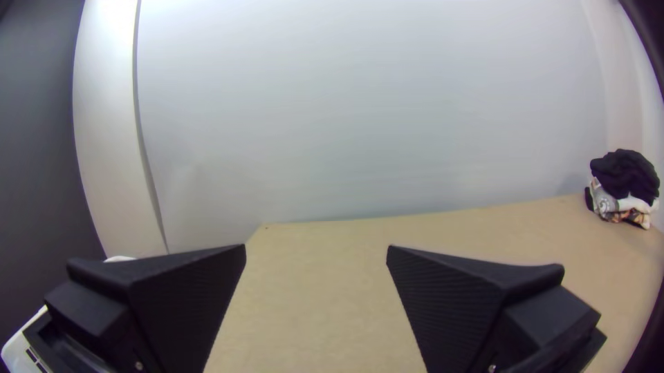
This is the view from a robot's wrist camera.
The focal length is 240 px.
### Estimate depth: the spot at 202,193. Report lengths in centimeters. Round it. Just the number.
63

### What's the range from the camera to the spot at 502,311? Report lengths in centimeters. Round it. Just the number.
4

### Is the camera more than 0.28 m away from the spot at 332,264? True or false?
true

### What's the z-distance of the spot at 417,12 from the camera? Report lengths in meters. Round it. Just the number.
0.44

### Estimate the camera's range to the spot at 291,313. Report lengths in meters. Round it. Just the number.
0.29

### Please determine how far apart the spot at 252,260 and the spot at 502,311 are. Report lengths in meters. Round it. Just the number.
0.46

